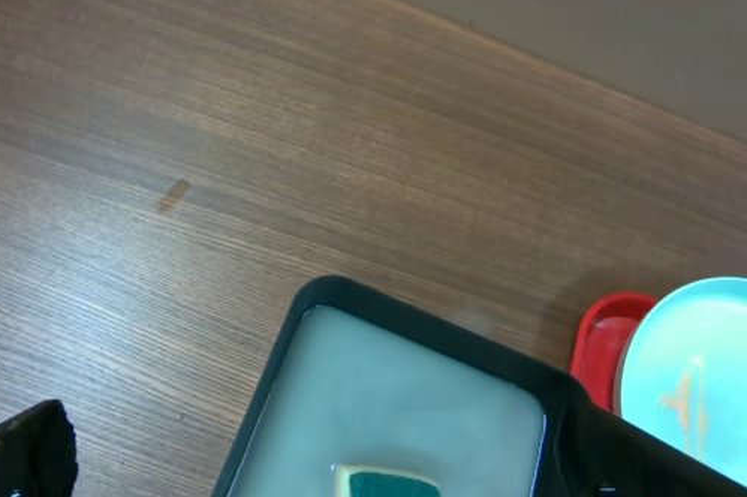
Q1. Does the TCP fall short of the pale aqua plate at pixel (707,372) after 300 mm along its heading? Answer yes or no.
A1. no

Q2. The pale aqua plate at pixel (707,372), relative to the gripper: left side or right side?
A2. right

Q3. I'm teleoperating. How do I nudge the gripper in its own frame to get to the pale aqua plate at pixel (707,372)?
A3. 270 mm right / 146 mm down / 192 mm forward

